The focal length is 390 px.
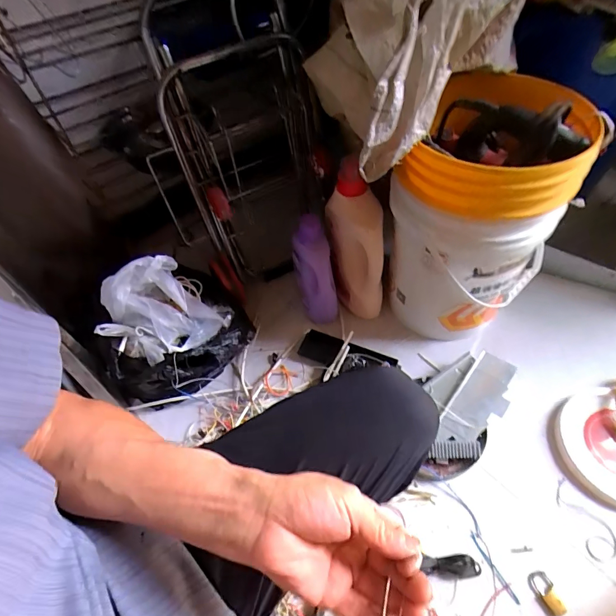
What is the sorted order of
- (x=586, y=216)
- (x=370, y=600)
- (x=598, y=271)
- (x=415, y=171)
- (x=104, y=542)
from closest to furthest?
1. (x=370, y=600)
2. (x=104, y=542)
3. (x=415, y=171)
4. (x=598, y=271)
5. (x=586, y=216)

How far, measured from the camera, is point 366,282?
0.909 m

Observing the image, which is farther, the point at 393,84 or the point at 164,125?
the point at 164,125

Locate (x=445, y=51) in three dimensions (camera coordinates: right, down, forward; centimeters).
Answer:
(17.9, -33.5, 51.8)

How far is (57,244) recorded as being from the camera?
83.5cm

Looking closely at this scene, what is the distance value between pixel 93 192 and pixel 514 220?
0.835m

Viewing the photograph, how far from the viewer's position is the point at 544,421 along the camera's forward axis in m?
0.768

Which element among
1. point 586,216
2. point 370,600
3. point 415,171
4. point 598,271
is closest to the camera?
point 370,600

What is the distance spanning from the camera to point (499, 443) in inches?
29.24

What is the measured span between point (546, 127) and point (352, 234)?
371 mm

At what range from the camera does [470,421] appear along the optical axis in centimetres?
77.0

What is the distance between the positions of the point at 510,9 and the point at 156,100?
1.995 feet

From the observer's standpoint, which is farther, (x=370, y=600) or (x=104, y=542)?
(x=104, y=542)

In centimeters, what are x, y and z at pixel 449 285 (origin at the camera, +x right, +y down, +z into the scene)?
(27.6, -4.5, 77.0)

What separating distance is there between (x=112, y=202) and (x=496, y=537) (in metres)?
1.062

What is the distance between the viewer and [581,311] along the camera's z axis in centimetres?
90.7

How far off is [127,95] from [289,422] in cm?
75.9

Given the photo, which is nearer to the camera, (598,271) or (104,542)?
(104,542)

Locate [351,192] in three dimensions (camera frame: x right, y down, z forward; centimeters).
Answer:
(8.7, -23.0, 78.8)

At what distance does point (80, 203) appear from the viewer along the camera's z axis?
31.15 inches

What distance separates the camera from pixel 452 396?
2.632ft

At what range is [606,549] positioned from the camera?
0.651 metres

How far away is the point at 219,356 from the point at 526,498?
621mm
